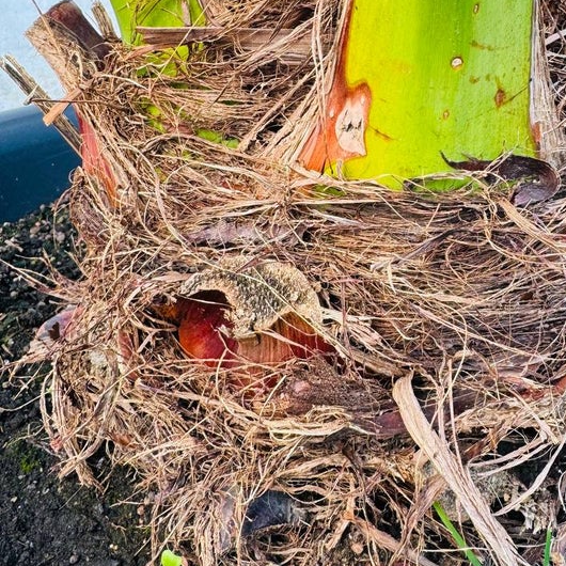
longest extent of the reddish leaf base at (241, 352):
3.2 in
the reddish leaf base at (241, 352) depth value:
18.7 in
